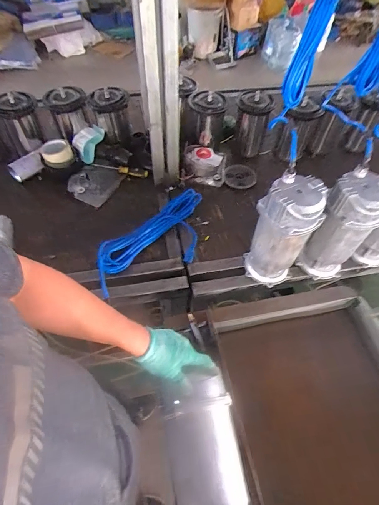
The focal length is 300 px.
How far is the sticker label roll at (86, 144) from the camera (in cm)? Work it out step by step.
Edges: (97, 126), (82, 161)
Actual size ≈ 13.9 cm
Apparent size = √((97 - 82)² + (161 - 126)²) = 38 px
Distance from the camera = focal length × actual size / apparent size = 300 × 13.9 / 38 = 109.7 cm
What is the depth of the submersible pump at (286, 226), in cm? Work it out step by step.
Edges: (314, 177), (248, 276)
Actual size ≈ 30.1 cm
Apparent size = √((314 - 248)² + (276 - 177)²) = 119 px
Distance from the camera = focal length × actual size / apparent size = 300 × 30.1 / 119 = 75.9 cm
